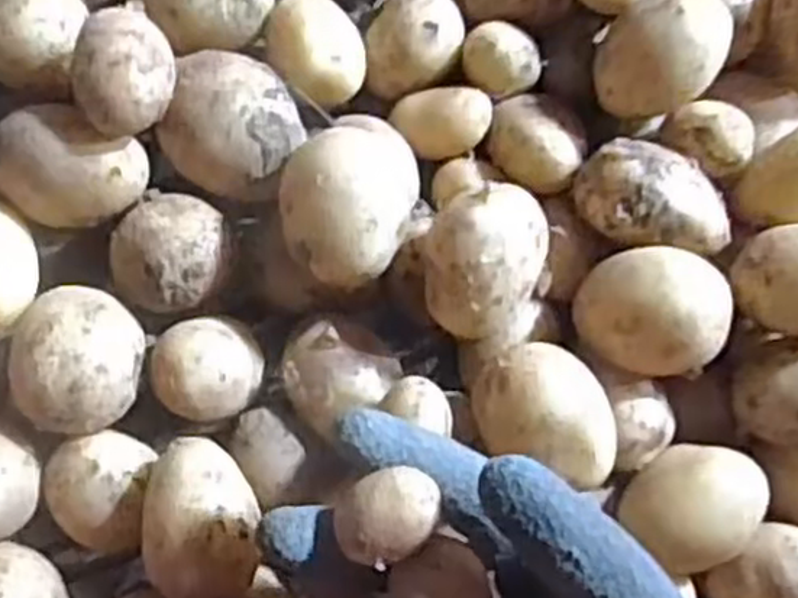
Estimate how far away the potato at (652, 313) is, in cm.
35.6
